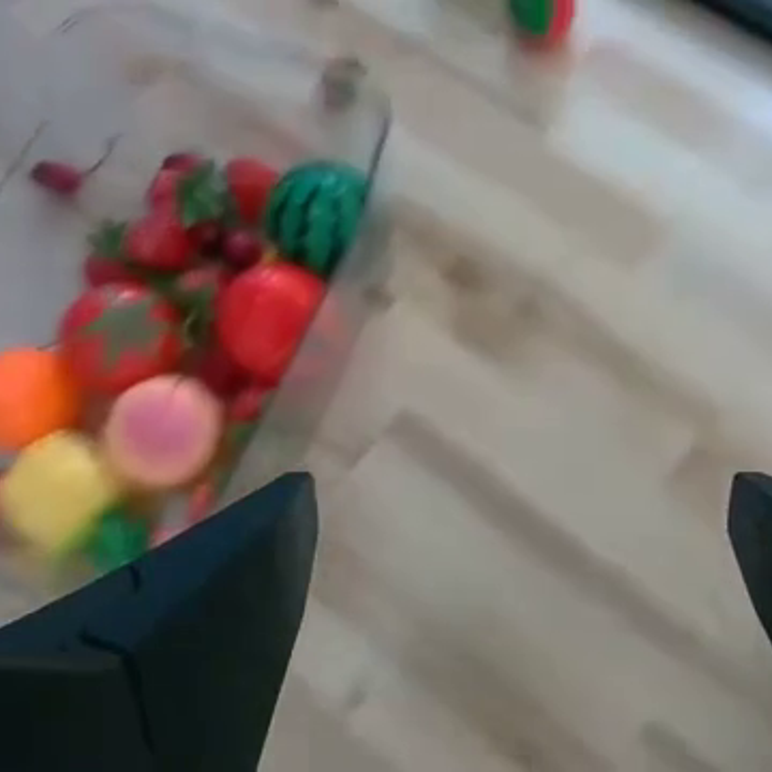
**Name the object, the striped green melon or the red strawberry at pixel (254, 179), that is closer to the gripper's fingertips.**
The striped green melon.

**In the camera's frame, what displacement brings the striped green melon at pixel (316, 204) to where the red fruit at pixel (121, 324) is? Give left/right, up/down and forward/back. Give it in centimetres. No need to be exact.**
9 cm left, 6 cm down, 1 cm back.

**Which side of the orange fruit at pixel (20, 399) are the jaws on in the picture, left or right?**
Right.

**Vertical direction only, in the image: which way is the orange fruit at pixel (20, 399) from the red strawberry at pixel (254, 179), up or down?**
Down.

